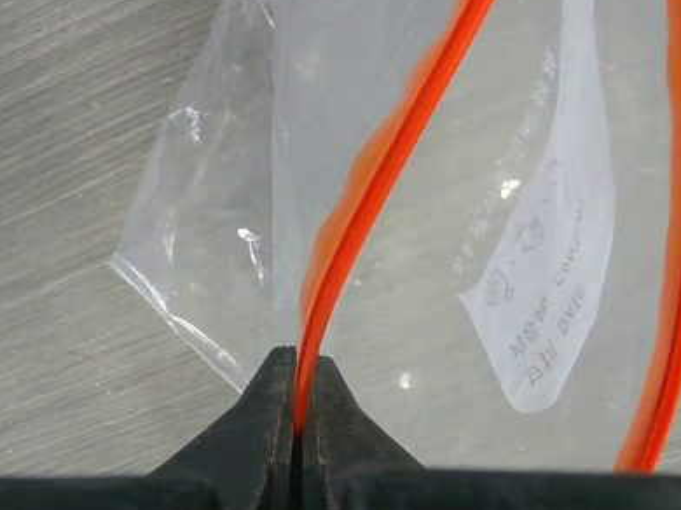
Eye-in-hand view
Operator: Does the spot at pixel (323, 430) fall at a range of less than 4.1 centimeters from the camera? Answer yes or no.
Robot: No.
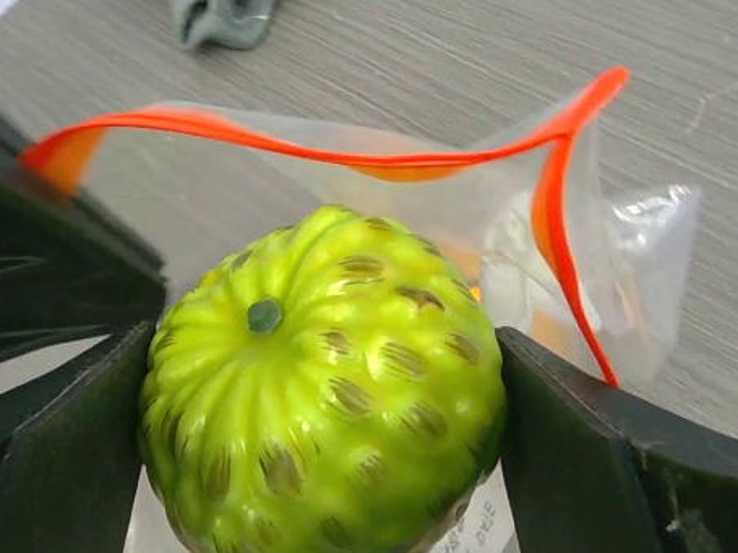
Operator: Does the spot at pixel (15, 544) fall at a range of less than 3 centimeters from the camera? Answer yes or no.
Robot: No.
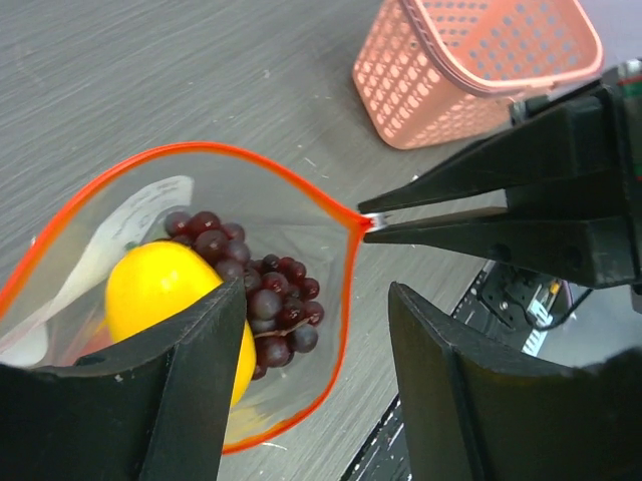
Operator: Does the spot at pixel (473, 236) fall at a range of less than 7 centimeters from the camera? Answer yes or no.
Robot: No.
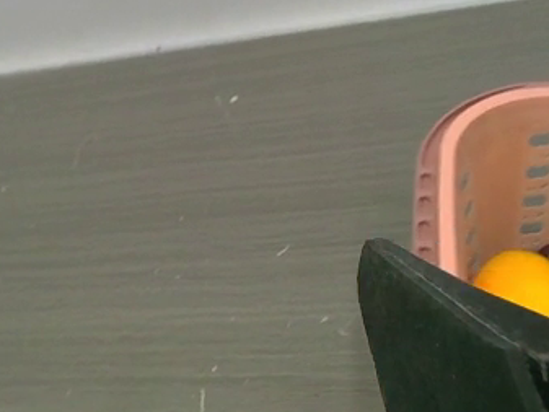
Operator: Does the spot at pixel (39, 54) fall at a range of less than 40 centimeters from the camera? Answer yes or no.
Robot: No.
